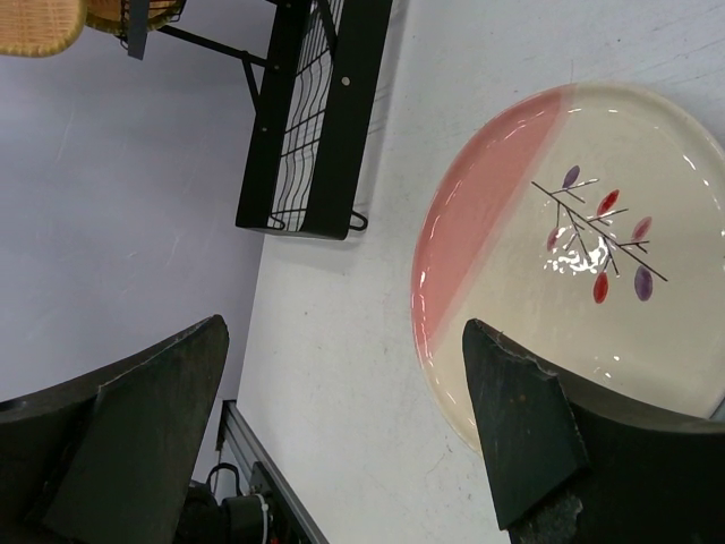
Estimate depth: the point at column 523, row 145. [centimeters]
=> 26.1 centimeters.
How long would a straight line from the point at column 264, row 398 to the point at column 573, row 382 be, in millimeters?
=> 639 millimeters.
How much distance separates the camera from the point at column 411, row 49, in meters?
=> 0.440 meters.
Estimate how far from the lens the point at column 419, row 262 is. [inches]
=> 13.1 inches.
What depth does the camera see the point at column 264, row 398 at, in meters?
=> 0.677 meters.
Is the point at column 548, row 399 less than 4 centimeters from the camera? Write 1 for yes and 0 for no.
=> 0
